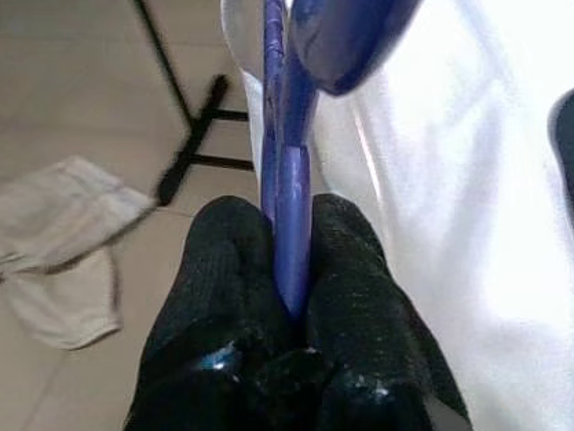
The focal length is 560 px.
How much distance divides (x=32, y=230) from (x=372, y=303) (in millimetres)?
1153

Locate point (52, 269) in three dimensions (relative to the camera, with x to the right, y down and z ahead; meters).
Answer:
(-0.455, 0.105, 1.055)

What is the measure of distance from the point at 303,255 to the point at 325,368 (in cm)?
1.7

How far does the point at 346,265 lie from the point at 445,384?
0.058 ft

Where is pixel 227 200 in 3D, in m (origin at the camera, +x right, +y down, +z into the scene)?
(-0.009, -0.002, 0.087)

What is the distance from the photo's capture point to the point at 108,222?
1.080m

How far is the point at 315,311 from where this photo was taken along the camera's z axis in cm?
6.8

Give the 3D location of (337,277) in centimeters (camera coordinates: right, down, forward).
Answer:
(0.6, 0.8, 7.0)

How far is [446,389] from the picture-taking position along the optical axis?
0.211 ft

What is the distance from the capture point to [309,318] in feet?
0.226

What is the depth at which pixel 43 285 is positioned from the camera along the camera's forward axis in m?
1.042

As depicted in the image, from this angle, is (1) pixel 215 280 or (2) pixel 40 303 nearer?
(1) pixel 215 280

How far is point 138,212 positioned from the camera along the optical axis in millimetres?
1096

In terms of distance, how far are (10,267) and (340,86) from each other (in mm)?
1136

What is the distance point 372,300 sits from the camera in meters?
0.067

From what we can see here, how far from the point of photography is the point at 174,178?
1.149 m

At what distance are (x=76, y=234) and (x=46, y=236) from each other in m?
0.068

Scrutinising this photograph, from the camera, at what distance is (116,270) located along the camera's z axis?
1059mm

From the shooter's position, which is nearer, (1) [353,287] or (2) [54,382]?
(1) [353,287]
